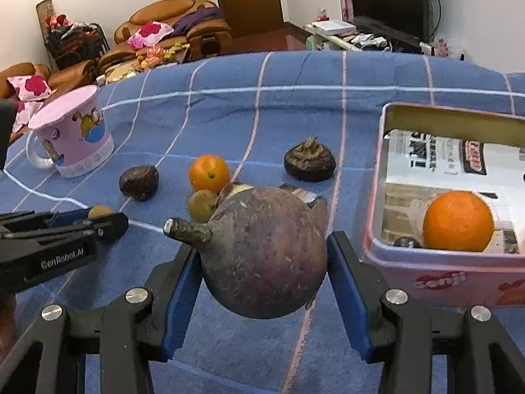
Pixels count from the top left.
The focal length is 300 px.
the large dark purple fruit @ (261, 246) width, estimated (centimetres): 4.2
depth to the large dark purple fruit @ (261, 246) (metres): 0.087
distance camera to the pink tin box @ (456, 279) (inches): 4.7
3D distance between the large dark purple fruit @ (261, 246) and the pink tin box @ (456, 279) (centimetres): 10.9
